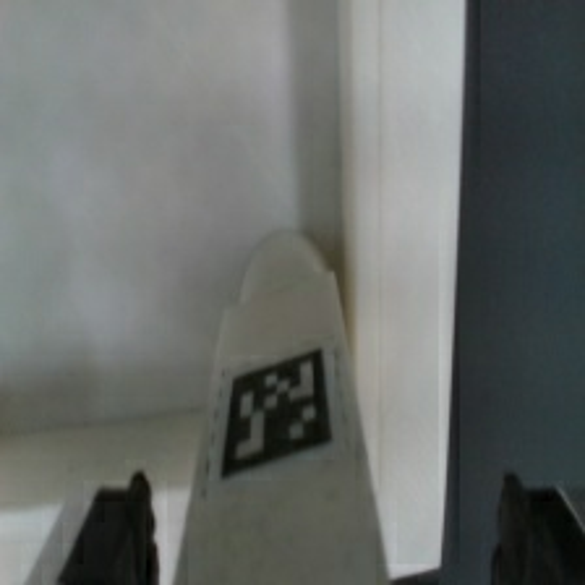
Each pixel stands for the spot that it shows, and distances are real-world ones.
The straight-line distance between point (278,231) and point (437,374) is 2.1 inches.
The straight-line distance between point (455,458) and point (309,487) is 4.2 inches.
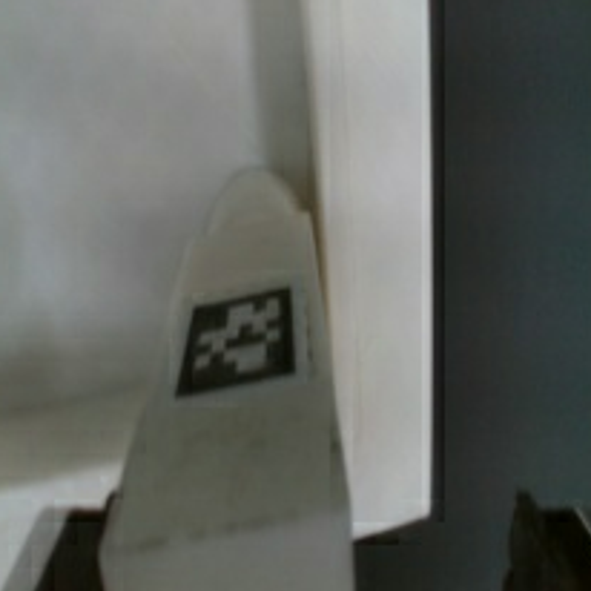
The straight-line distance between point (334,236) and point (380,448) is 1.5 inches.
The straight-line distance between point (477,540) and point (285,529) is 5.3 inches.
